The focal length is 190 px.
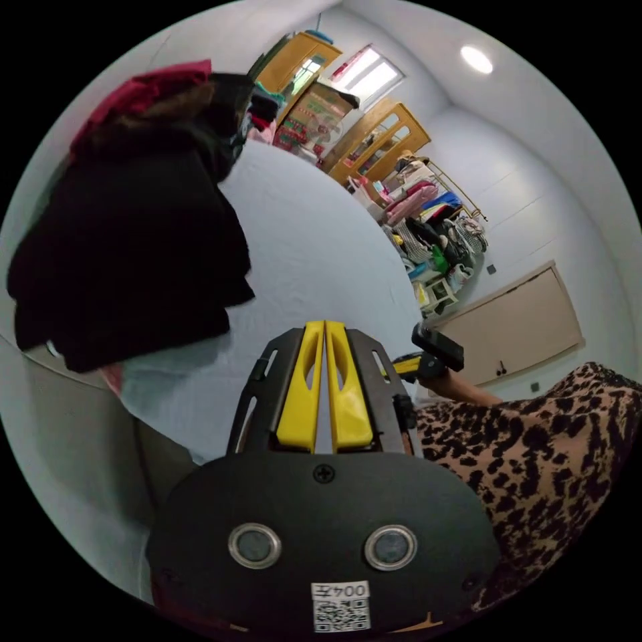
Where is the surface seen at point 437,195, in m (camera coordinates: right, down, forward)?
(1.668, -1.938, 2.080)

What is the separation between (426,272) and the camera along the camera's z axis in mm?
2132

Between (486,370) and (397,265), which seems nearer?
(397,265)

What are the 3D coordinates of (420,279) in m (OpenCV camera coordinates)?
(1.274, -0.634, 2.263)

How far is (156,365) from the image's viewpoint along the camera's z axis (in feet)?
0.827

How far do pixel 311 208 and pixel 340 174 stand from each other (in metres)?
3.095

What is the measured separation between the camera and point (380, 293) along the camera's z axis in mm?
752

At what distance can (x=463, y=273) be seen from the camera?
78.13 inches

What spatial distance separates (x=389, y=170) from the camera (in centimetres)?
263.7

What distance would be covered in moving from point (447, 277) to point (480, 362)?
130.8 cm

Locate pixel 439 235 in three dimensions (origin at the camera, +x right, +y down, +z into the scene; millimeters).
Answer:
(1467, -1158, 1965)

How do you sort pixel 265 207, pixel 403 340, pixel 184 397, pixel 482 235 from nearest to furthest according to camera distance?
pixel 184 397, pixel 265 207, pixel 403 340, pixel 482 235

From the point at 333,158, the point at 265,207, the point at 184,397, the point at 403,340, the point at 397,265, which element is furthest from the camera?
the point at 333,158

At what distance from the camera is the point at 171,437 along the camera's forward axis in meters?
0.226

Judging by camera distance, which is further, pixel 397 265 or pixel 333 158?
pixel 333 158

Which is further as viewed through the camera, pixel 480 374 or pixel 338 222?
pixel 480 374

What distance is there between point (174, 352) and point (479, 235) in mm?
2872

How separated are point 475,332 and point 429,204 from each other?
1954 millimetres

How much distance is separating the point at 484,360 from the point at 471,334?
438 mm

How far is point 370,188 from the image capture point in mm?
2460

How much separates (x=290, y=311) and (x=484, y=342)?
2.883 meters

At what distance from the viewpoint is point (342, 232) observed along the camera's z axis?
76.9cm

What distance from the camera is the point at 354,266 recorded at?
71.1cm
